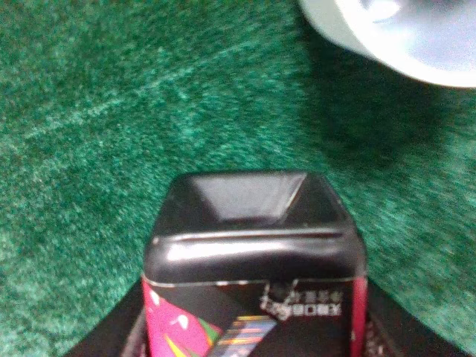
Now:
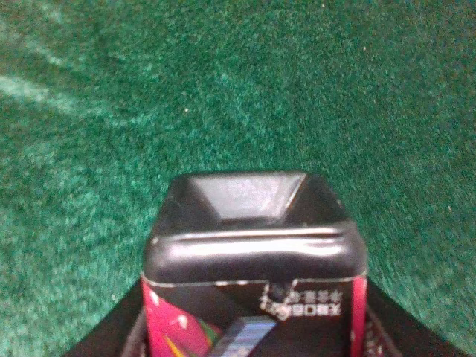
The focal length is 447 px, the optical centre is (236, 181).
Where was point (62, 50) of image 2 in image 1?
out of view
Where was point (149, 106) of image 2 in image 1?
out of view
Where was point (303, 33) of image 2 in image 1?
out of view
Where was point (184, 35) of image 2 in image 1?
out of view
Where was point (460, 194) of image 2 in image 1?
out of view
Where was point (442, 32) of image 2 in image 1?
out of view
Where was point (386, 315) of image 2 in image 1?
on the gripper
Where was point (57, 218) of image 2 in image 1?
out of view
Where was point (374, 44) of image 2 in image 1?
out of view
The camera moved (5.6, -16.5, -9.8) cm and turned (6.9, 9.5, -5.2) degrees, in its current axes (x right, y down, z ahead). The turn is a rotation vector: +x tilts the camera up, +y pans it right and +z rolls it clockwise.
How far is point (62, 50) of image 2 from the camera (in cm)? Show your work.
Match in image 1: out of view, so can't triangulate
Estimated depth: about 25.6 cm
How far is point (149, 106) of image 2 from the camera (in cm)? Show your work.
Match in image 1: out of view, so can't triangulate
Estimated depth: about 26.9 cm
